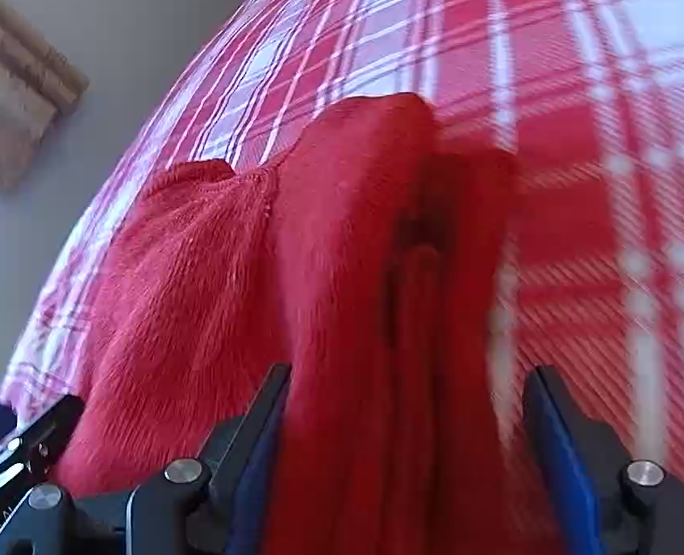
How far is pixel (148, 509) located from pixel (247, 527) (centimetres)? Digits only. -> 1.8
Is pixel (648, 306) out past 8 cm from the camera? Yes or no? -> Yes
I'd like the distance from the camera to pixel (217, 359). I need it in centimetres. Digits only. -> 13.5
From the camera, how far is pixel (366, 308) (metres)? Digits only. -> 0.120
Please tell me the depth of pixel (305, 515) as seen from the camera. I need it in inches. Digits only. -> 3.8
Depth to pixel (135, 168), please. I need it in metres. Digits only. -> 0.537
